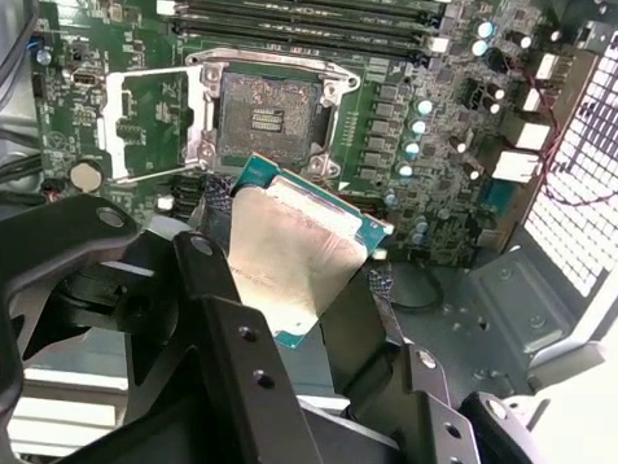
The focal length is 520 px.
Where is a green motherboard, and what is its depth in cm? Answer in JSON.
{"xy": [169, 79], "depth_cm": 30.5}
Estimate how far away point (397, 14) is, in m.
0.278
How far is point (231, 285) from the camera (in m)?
0.103
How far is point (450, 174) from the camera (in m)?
0.333
